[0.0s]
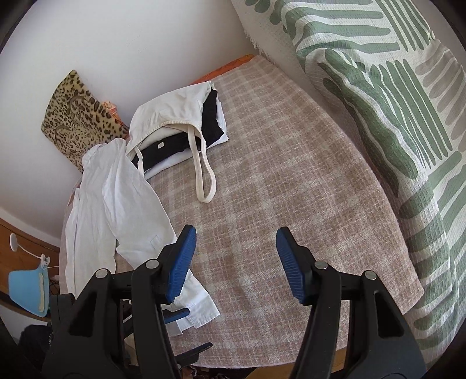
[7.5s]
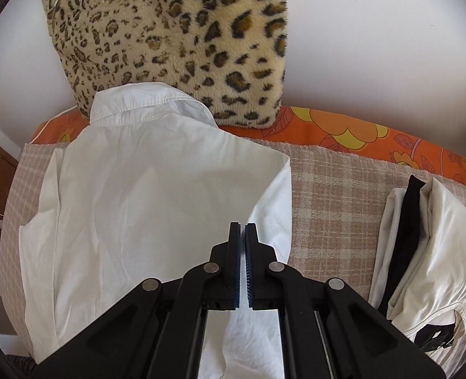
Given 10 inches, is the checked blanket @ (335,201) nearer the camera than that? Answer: yes
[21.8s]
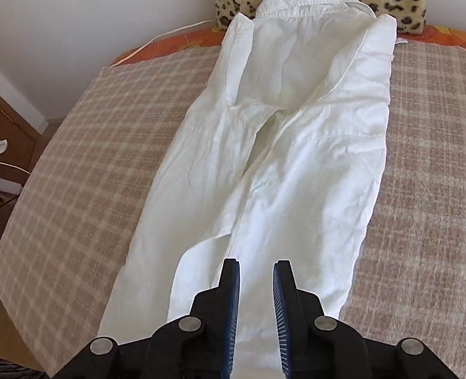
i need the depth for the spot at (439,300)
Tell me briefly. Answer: Looks like 6 inches.
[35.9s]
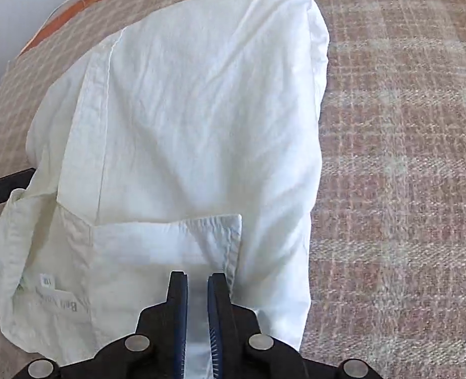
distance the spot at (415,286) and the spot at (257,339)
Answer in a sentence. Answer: It comes to 3 inches.
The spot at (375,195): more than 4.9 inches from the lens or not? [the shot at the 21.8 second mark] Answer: yes
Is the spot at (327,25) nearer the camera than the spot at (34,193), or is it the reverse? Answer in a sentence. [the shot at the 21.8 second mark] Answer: The spot at (327,25) is the nearer one.
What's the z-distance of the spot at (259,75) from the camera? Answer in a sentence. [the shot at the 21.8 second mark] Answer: I'd say 14 inches.
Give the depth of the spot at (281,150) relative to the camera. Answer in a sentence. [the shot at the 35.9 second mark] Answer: I'd say 4 inches.
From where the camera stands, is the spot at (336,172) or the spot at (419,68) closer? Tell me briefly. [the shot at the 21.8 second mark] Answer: Should be the spot at (336,172).
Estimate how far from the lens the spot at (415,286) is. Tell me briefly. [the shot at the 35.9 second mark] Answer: Estimated at 4 inches.
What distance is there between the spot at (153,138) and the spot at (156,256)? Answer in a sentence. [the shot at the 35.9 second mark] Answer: It's about 2 inches.
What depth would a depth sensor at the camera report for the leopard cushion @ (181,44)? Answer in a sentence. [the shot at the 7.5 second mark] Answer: I'd say 6 inches.
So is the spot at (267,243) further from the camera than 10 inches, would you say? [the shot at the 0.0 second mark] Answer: no
